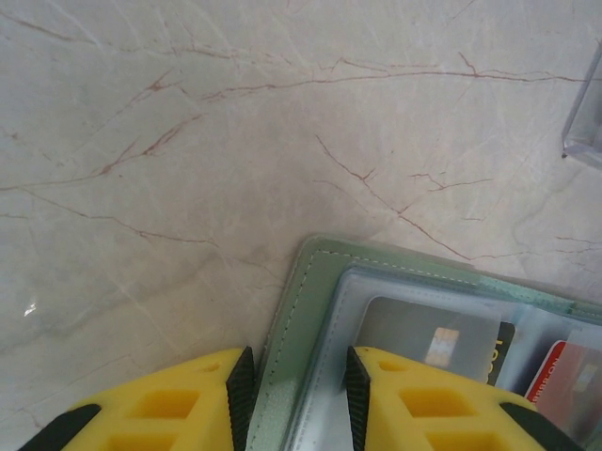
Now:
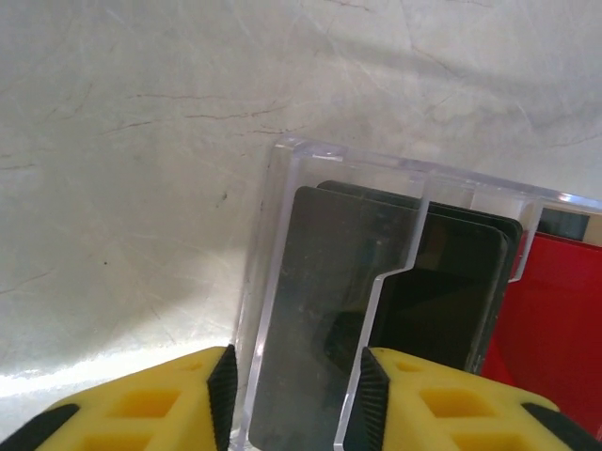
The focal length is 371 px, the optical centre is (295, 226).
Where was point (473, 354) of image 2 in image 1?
moved
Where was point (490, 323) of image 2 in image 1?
moved
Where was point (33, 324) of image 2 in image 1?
out of view
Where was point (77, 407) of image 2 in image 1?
on the gripper
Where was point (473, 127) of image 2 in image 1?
out of view
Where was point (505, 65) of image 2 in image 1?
out of view
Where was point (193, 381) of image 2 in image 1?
on the gripper
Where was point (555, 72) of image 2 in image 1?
out of view
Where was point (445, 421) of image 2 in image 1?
on the gripper
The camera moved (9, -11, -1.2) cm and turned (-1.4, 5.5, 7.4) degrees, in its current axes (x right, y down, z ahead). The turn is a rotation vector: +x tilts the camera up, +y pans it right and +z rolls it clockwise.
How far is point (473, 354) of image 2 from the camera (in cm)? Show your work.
In image 1: it moved, so can't triangulate
Depth by eye ≈ 9.9 cm
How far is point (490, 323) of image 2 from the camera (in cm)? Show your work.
In image 1: it moved, so can't triangulate
Depth by eye ≈ 9.6 cm
